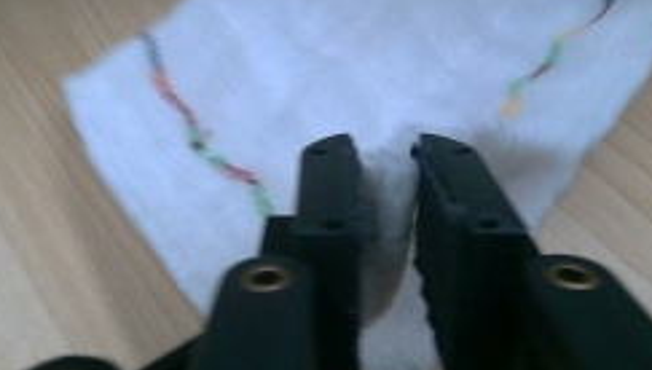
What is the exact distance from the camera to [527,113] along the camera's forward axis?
0.190m

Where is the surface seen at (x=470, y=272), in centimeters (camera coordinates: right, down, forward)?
(1.9, 1.1, 7.7)

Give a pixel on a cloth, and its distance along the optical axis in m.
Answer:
(387, 164), 0.103 m

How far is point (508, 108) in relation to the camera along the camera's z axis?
19.1cm

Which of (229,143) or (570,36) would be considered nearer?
(229,143)

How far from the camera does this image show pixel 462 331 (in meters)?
0.079

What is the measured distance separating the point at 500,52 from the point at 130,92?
0.127 meters

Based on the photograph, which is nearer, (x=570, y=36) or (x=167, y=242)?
(x=167, y=242)

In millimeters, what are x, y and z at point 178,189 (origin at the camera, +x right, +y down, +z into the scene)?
(-43, 1, 172)

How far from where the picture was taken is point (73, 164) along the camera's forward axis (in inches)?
6.82

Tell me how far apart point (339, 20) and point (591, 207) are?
0.343 feet

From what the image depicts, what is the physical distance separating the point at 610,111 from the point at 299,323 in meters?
0.170

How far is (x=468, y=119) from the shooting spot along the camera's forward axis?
0.187 m

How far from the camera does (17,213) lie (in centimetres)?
16.5

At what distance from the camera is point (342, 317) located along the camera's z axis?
3.08 inches

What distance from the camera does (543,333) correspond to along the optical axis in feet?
0.211

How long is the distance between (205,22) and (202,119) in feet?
0.127

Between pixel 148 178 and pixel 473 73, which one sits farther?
pixel 473 73
